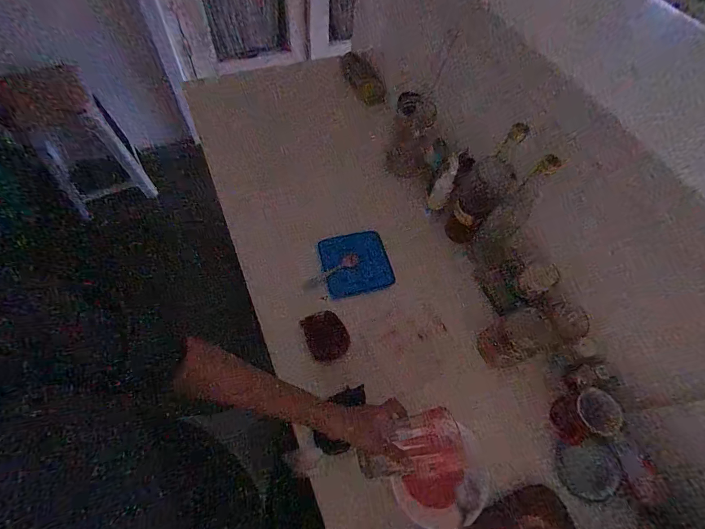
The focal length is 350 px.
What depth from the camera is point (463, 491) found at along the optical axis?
1.668 feet

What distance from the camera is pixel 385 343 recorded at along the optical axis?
27.26 inches

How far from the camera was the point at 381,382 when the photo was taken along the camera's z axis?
68.1 centimetres

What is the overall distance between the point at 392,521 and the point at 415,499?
0.144 feet

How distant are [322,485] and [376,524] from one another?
93mm

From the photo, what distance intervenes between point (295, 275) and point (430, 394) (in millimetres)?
353

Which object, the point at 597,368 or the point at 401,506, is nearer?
the point at 401,506

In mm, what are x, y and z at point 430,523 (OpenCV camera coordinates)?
(109, 361, 484)

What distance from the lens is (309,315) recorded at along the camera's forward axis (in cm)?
68.0

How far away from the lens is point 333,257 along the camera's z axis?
710 mm

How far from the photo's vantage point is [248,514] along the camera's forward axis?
419 mm

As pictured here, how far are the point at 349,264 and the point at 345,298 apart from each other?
72mm

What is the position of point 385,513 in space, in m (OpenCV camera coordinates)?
(0.048, 0.359, 0.500)

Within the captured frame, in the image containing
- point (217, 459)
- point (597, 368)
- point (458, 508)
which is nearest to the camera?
point (217, 459)

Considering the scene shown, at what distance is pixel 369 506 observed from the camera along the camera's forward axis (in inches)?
20.01

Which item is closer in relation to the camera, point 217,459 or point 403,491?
point 217,459

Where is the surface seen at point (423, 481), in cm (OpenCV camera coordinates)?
(10.4, 31.8, 50.8)

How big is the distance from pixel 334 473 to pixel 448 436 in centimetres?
18.1

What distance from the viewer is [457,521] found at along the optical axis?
0.48 metres

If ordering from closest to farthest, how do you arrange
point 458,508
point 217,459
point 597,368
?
point 217,459 → point 458,508 → point 597,368

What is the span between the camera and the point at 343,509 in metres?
0.51

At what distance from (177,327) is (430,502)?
0.42 meters

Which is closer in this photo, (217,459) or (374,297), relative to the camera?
(217,459)
